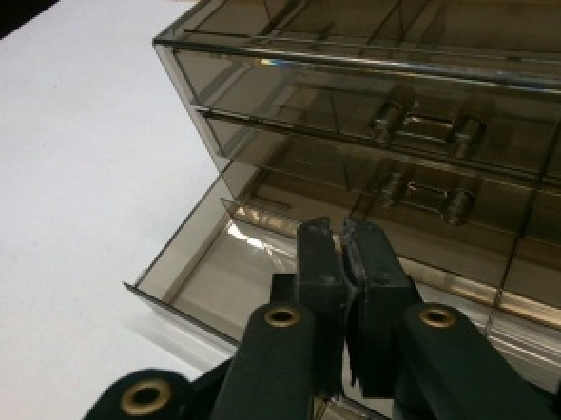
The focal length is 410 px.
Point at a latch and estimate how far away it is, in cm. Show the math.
Pixel: (409, 120)
Endpoints: (375, 112), (484, 129)
Apparent size = √((484 - 375)² + (129 - 112)²) = 110 px
Actual size ≈ 3.3 cm
Distance = focal length · actual size / apparent size = 410 · 3.3 / 110 = 12.3 cm
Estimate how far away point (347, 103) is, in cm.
14.5
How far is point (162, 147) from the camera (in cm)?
29.9
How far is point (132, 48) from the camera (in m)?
0.408
